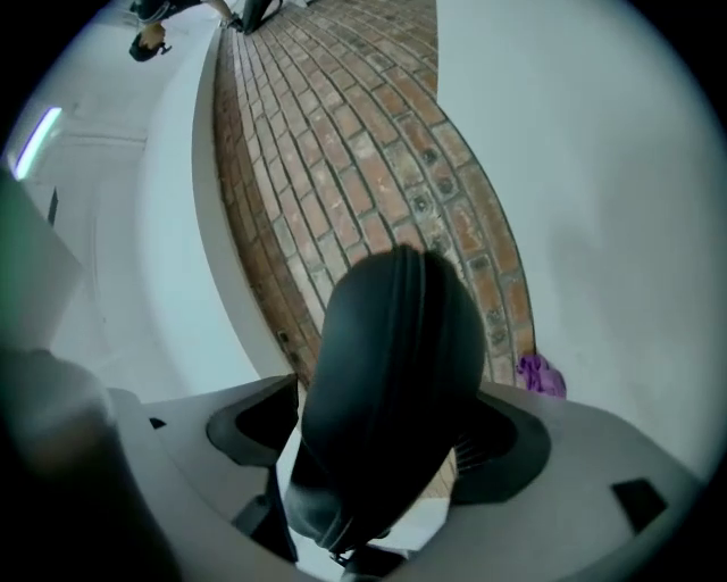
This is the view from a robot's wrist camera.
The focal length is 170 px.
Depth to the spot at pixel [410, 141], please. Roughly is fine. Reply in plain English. 283 millimeters, roughly.
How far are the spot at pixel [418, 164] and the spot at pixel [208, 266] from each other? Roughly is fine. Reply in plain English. Around 549 millimeters, point to point.
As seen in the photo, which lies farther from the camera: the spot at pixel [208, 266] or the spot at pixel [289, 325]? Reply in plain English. The spot at pixel [289, 325] is further away.
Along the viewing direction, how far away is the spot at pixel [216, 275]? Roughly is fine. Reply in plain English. 360 millimeters from the camera.
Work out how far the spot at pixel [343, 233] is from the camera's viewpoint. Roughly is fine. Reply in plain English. 371 millimeters or so.
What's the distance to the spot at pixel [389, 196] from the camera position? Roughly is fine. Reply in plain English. 324 millimeters, roughly.
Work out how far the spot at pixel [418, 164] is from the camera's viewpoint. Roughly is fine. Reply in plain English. It's roughly 291 millimeters from the lens.
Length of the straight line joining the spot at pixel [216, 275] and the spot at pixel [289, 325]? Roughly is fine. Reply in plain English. Around 246 millimeters.
